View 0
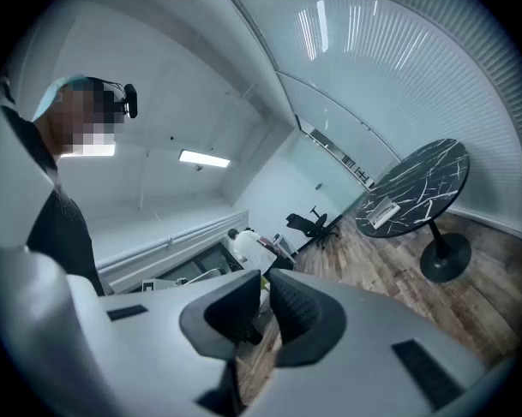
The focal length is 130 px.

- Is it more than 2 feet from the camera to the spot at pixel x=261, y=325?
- yes
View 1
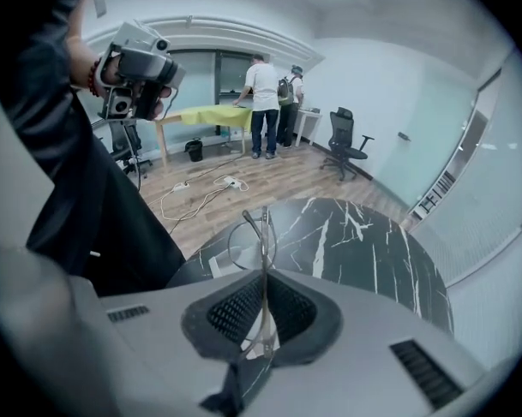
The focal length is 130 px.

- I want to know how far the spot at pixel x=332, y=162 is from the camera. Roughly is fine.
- 7 feet
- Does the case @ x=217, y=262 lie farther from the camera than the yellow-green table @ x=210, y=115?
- no
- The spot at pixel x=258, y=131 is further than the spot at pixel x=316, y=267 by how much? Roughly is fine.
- 5 feet
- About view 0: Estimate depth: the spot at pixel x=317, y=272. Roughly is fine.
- 6 feet
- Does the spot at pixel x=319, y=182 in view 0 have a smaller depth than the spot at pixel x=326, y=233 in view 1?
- no
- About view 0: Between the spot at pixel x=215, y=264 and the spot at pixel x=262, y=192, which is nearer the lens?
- the spot at pixel x=215, y=264
